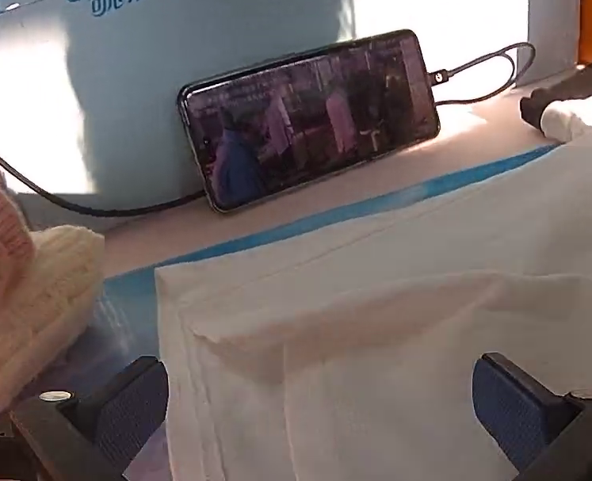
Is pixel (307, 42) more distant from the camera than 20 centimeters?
yes
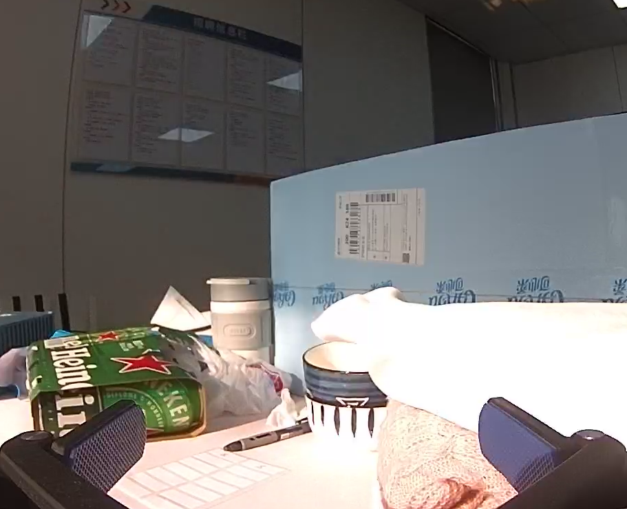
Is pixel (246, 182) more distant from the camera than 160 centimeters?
yes
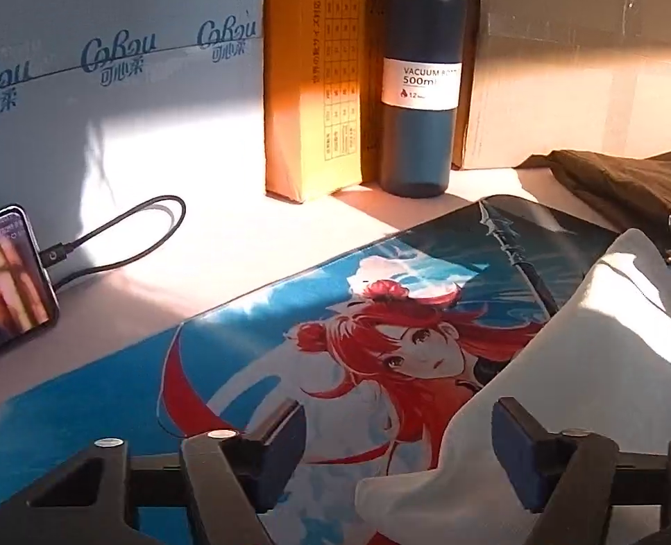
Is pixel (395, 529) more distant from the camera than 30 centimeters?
no
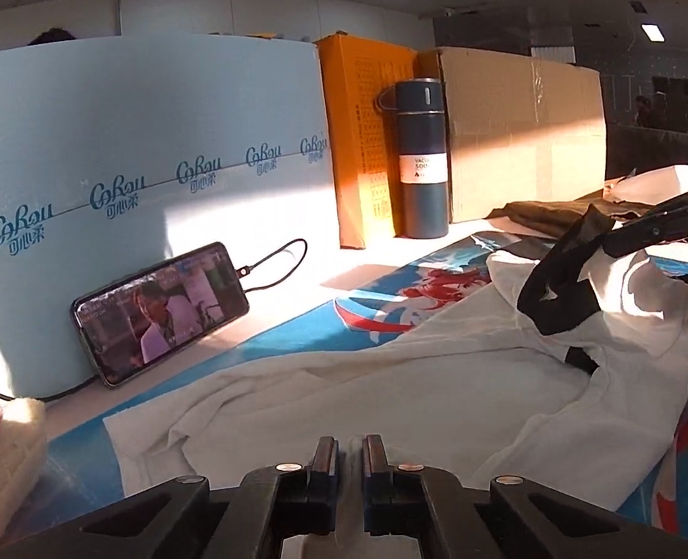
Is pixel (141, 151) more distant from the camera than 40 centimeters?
no
